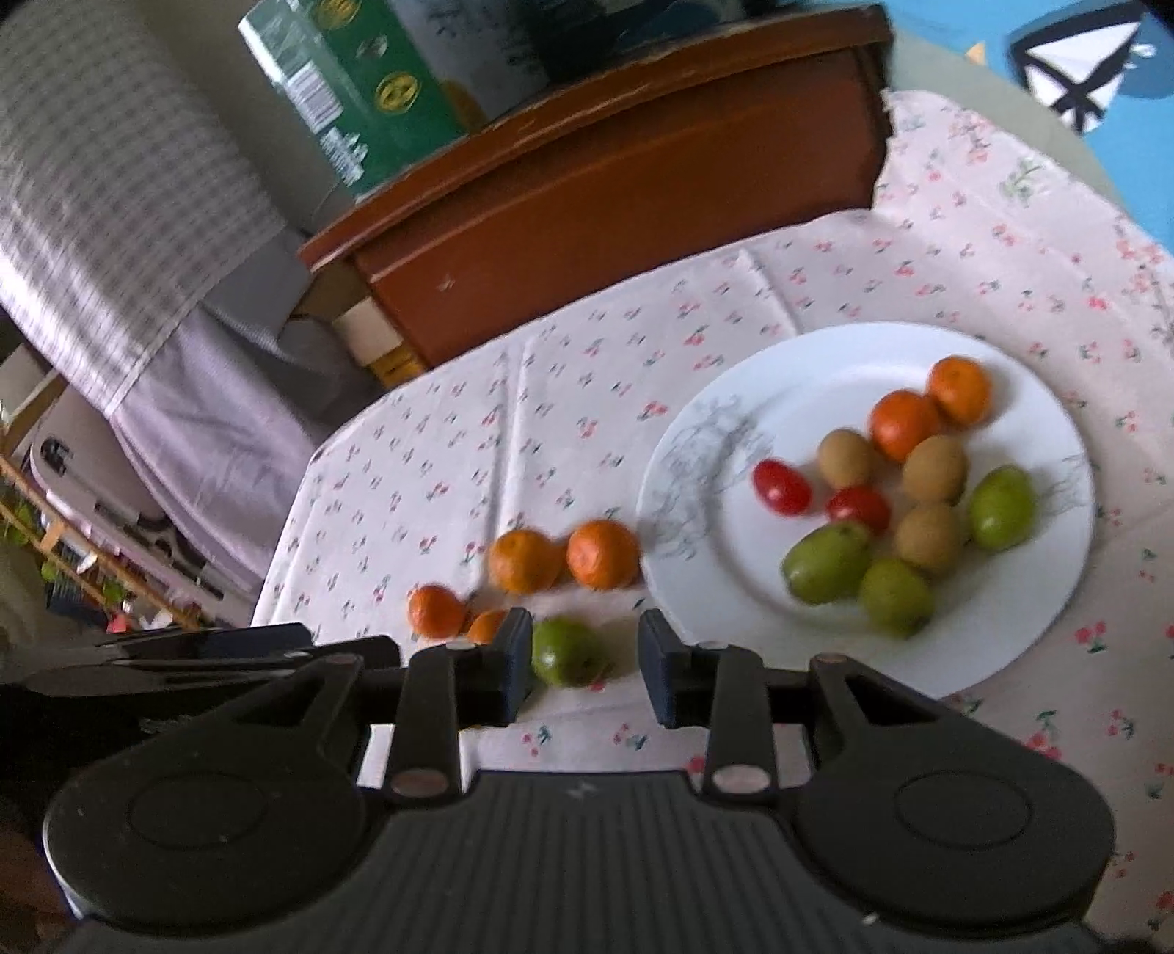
Operator: Can I get the width of the orange near (601,551)? No need to be exact.
Robot: 3 centimeters
Operator: I want to know how far the white plate near (715,548) is from the green fruit near (825,568). No need to be exact.
Robot: 6 centimeters
Operator: Which is the more faraway one, the green carton or the white plate?
Robot: the green carton
